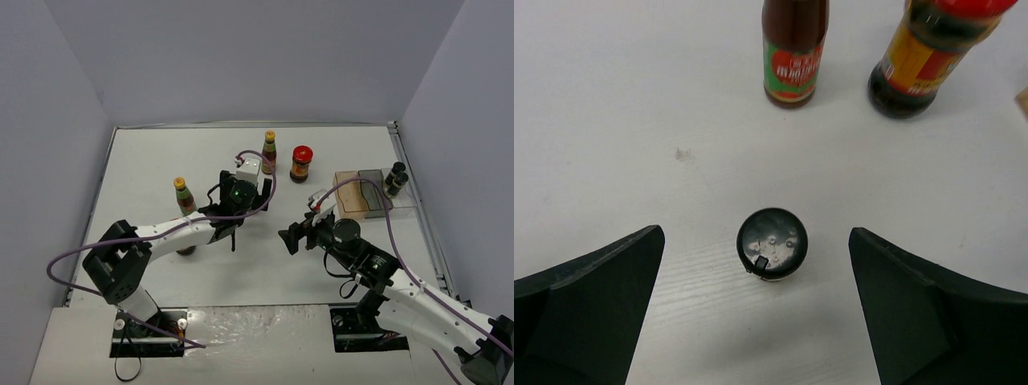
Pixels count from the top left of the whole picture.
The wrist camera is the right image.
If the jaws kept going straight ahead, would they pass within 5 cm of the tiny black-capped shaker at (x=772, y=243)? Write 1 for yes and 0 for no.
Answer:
1
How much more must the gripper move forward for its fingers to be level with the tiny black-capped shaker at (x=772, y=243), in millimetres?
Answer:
10
